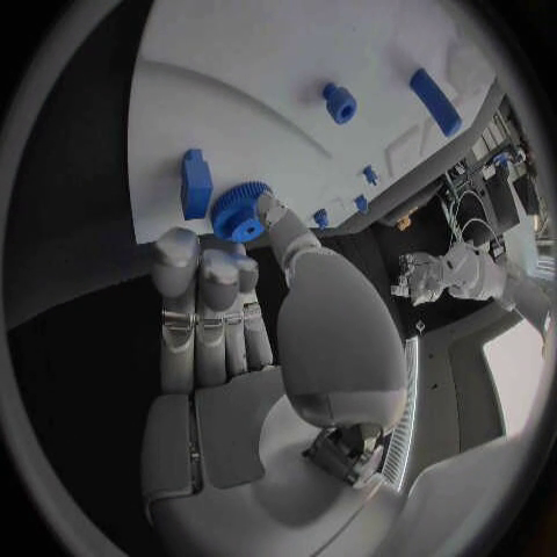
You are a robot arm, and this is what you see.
Operator: Who's farther from the camera here, the gear near 240,211 or the blue block near 195,181?
Options: the blue block | the gear
Robot: the gear
Operator: What's the z-distance of pixel 231,152 from the camera?
Options: 5.3 inches | 3.2 inches | 8.9 inches
Robot: 3.2 inches
Operator: What's the camera's distance to pixel 288,118?
Options: 2.8 inches | 1.7 inches
Robot: 2.8 inches
Operator: Where along the depth axis is pixel 185,215, counting from the camera?
Options: 1.4 inches | 2.8 inches | 0.7 inches
Robot: 2.8 inches
Operator: What's the camera depth reading for pixel 179,195?
Options: 3.5 inches | 5.7 inches
Robot: 3.5 inches
Operator: How far apart, point to point, are the gear near 240,211 and pixel 390,231?
Options: 11.1 inches | 24.0 inches | 113.2 inches | 52.2 inches
Robot: 113.2 inches
Operator: Depth ordering question: pixel 279,132 in front of pixel 390,231 relative to the camera?
Options: Yes | No
Robot: Yes
Operator: distance from camera to pixel 230,219?
Options: 8.8 inches | 2.6 inches | 4.8 inches | 1.4 inches
Robot: 4.8 inches
